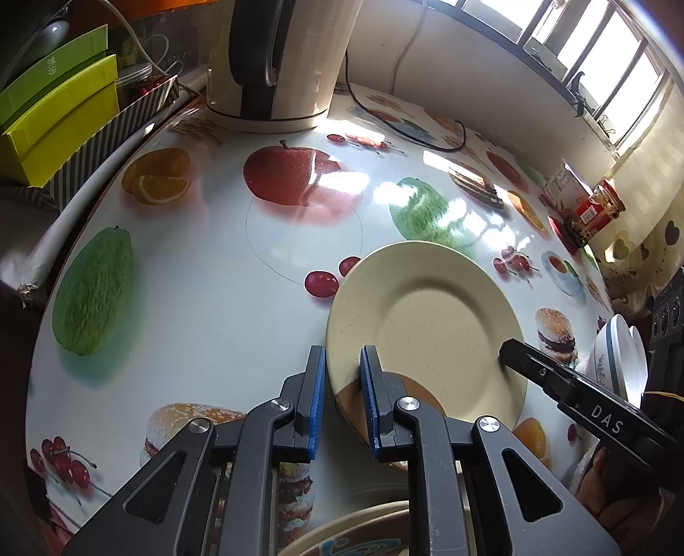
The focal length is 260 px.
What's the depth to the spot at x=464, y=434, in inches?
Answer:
About 2.5 inches.
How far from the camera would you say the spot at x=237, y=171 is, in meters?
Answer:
About 0.184 meters.
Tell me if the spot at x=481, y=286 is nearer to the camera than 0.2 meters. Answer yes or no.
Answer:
Yes.
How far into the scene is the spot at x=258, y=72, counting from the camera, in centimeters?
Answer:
About 12.7 centimeters.
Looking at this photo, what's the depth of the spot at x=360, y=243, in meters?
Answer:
About 0.181 meters.
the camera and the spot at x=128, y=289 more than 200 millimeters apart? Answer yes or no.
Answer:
No.
